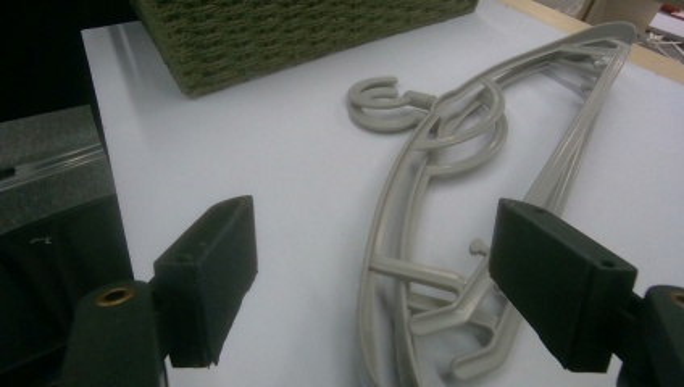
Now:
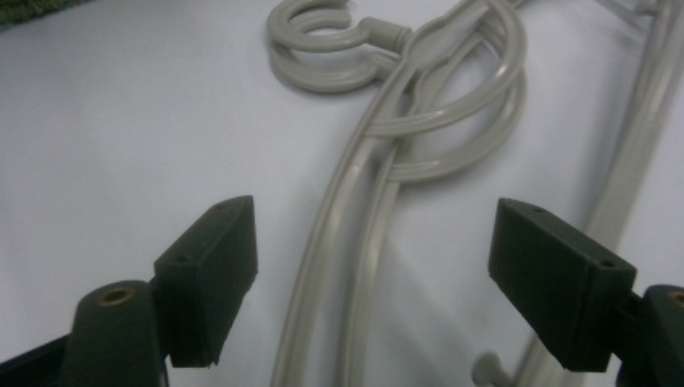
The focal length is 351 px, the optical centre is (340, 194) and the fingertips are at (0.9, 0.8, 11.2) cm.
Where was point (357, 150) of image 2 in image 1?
[404, 157]
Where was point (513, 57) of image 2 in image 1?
[497, 107]
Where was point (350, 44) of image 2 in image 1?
[398, 104]
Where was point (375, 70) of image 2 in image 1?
[414, 119]
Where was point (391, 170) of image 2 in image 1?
[424, 169]
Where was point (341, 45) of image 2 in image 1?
[392, 105]
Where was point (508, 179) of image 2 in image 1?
[498, 182]
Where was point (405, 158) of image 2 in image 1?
[433, 163]
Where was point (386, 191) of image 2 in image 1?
[421, 181]
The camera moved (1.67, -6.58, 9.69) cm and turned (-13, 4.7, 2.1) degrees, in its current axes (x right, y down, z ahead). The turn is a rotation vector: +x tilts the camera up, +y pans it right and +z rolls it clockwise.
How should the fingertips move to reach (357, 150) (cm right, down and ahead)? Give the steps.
Match in image 1: (404, 157)
Lens distortion: small
Corrected for the turn = (404, 157) rotated by (13, -4.7, -2.1) degrees = (374, 72)
Parallax in y = 72 − 150 = -78 px
Pixels from centre = 72 − 194 = -122 px
Depth = (focal length × move down − pixels from centre × move ahead) / parallax = (351 × (-6.58) − (-122) × 9.69) / (-78) = (-2309.58 − (-1182.18)) / (-78) = -1127.4 / (-78) = 14.5 cm
Right of the camera = (x − centre x) × depth / focal length = (357 − 340) × 14.5 / 351 = 0.7 cm
Down from the camera = (y − centre y) × depth / focal length = (150 − 194) × 14.5 / 351 = -1.8 cm
From the fingertips = (right, down, depth) − fingertips = (0.7, -1.8, 14.5) − (0.9, 0.8, 11.2) = (-0.2, -2.6, 3.3) cm
Between the fingers? no
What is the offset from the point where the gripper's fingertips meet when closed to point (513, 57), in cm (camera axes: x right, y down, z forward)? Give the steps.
Match in image 1: (497, 107)
Lens distortion: small
Corrected for the turn = (497, 107) rotated by (13, -4.7, -2.1) degrees = (471, 15)
Parallax in x = 471 − 513 = -42 px
Pixels from centre = 471 − 340 = 131 px
Depth = (focal length × move right − pixels from centre × move ahead) / parallax = (351 × 1.67 − 131 × 9.69) / (-42) = (586.17 − 1269.39) / (-42) = -683.22 / (-42) = 16.3 cm
Right of the camera ≈ 8.1 cm
Down from the camera ≈ -6.5 cm
From the fingertips = (right, down, depth) − fingertips = (8.1, -6.5, 16.3) − (0.9, 0.8, 11.2) = (7.2, -7.3, 5.1) cm
Between the fingers? no
